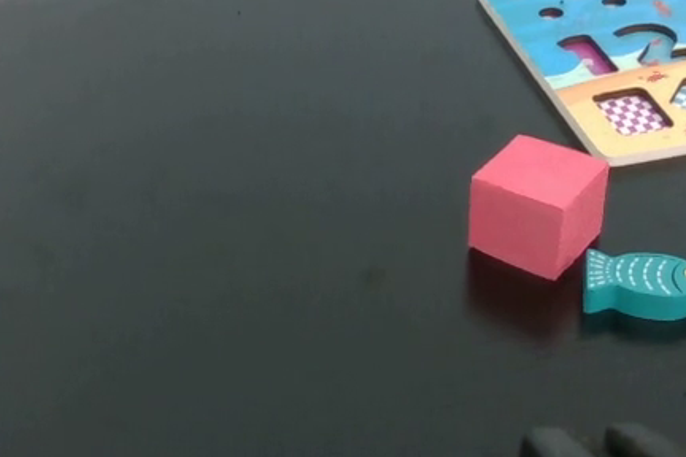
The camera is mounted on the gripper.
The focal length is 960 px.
**Set the gripper width for the pink wooden cube: how wide is it in centimeters?**
around 4.7 cm

**Where along the depth axis is the flat teal fish, counting from the camera in centimeters?**
around 30.0 cm

**From where this photo was taken, how far away is the pink wooden cube in centimeters?**
around 31.2 cm

